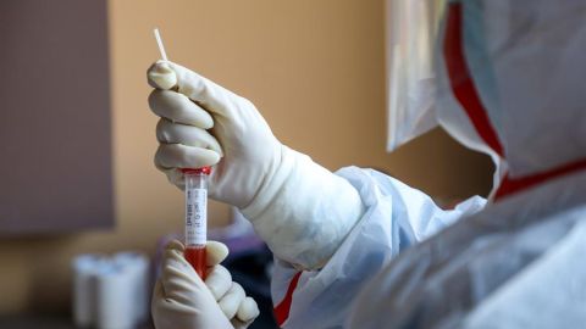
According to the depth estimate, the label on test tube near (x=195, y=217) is 81.4cm from the camera.
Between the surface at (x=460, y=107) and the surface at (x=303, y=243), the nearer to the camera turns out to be the surface at (x=460, y=107).
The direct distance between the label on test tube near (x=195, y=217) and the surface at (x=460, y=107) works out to 23.6cm.
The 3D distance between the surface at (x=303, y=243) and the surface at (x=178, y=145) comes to 13.9cm.
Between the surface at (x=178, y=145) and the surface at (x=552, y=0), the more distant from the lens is the surface at (x=178, y=145).
